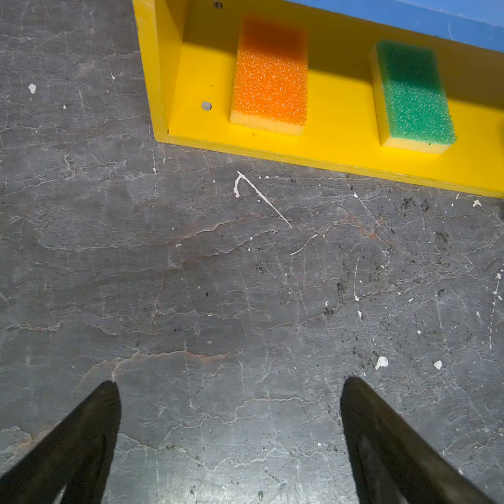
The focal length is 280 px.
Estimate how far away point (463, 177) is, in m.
0.290
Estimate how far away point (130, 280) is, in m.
0.222
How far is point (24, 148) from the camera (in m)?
0.241
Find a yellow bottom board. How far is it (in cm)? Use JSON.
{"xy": [502, 90], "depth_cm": 34.0}
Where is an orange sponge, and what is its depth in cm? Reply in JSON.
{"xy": [270, 88], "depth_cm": 25.9}
